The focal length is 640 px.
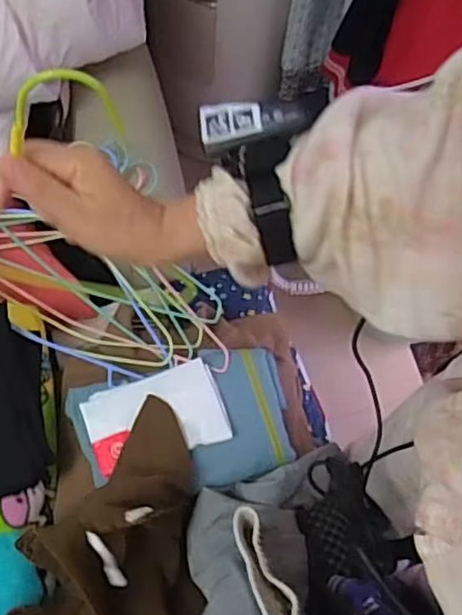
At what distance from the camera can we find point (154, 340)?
917mm

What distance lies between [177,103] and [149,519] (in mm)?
1152

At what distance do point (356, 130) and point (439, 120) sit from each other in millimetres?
51

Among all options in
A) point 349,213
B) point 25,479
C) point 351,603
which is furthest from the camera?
point 25,479

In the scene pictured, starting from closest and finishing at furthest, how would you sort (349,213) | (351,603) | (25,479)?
(349,213) < (351,603) < (25,479)

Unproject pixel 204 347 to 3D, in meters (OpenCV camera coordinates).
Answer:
(-0.039, 0.062, 0.917)

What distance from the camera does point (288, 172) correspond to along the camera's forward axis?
16.60 inches

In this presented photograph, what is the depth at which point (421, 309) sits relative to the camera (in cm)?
42.5

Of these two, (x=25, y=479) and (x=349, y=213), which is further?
(x=25, y=479)

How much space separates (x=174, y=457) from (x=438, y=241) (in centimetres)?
49.7

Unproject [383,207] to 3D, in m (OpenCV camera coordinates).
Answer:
(0.094, -0.060, 0.416)

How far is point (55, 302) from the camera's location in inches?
38.82

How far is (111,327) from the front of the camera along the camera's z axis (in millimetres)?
937

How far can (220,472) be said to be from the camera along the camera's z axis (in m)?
0.828

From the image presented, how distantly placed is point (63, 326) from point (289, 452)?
0.373m

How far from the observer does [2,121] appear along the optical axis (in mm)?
984

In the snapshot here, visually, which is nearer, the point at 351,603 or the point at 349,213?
the point at 349,213

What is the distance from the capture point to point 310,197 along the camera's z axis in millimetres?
417

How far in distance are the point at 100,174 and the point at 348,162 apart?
15.6 cm

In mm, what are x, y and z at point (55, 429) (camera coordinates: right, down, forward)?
(-248, 174, 872)

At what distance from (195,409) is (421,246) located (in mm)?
485

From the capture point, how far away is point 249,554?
0.657 metres

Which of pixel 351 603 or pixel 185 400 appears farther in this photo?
pixel 185 400
